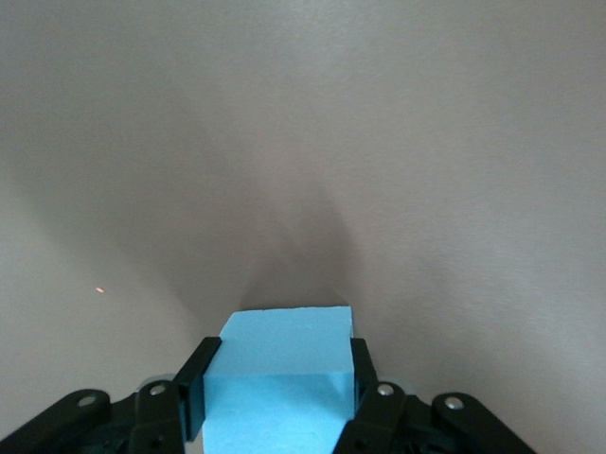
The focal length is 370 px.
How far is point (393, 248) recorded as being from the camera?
17.5 centimetres

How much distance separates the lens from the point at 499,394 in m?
0.184

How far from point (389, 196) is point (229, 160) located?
77 mm

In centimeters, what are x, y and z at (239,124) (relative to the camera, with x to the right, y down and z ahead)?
(-3.1, -5.0, 17.0)

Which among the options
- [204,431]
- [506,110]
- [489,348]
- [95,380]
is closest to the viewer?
[204,431]

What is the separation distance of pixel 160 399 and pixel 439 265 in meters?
0.130

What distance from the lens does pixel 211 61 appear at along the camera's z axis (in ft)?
0.545

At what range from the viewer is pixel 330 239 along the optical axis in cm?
17.7

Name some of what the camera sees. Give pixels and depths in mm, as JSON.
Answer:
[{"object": "blue block", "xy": [284, 340], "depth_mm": 152}]

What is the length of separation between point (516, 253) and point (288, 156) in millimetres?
115

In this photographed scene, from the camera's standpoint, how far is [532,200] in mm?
164

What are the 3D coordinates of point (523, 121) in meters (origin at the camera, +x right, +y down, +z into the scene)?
(0.094, -0.048, 0.158)

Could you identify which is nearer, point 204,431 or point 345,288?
point 204,431

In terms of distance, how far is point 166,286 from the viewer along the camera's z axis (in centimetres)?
19.0

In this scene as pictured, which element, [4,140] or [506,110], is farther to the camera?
[4,140]

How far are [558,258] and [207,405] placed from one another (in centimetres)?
16.4

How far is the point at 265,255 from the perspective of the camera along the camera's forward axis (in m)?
0.182

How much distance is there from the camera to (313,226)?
0.579ft
